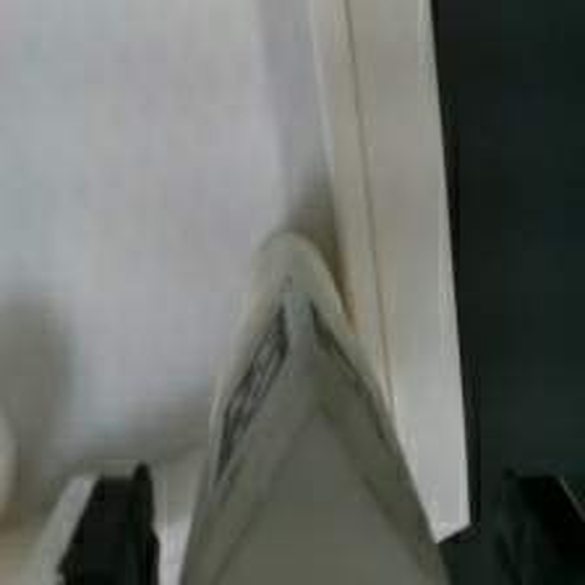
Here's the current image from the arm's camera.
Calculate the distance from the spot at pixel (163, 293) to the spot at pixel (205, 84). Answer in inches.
roughly 1.7 inches

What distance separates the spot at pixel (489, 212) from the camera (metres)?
roughly 0.149 metres

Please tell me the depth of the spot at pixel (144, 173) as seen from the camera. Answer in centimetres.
roughly 13.9 centimetres

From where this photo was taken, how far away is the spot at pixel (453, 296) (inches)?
roughly 4.8 inches

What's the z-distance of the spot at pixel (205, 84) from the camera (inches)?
roughly 5.3 inches

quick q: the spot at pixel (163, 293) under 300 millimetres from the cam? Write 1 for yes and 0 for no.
1

